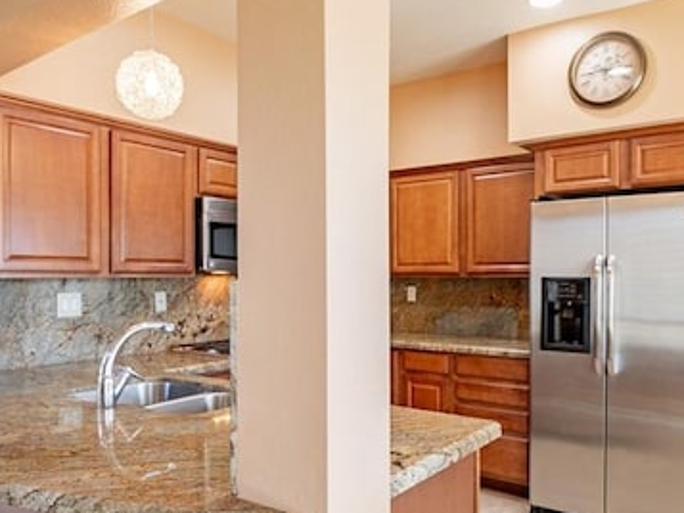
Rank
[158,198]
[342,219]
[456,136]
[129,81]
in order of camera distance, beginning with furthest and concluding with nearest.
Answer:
[456,136], [158,198], [129,81], [342,219]

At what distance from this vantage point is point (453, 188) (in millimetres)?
4022

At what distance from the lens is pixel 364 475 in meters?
1.05

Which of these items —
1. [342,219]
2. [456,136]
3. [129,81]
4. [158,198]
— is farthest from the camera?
[456,136]

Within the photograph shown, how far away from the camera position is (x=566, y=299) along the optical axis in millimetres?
3160

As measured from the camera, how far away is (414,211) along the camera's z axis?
4.20 metres

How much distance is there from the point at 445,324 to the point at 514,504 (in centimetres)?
141

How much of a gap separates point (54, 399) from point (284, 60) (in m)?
1.67

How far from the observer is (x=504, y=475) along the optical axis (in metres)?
3.46

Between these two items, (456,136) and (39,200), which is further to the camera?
(456,136)

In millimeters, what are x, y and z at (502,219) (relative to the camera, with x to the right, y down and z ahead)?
(1061, -239, 3771)

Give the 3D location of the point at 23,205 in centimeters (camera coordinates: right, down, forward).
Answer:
(-138, -22, 260)

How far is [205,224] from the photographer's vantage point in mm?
3380

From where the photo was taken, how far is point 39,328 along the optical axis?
2977 mm

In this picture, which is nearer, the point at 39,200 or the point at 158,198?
the point at 39,200

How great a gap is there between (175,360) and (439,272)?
1.89 metres

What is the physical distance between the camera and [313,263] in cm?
98

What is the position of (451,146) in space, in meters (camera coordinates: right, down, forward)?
(0.78, -0.77, 4.11)

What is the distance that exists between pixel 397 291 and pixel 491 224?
1105mm

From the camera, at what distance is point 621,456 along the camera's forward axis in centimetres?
293

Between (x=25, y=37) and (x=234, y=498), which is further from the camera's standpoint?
(x=25, y=37)

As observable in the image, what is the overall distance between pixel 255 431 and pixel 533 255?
2.56 m

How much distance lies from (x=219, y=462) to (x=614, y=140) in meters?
2.74
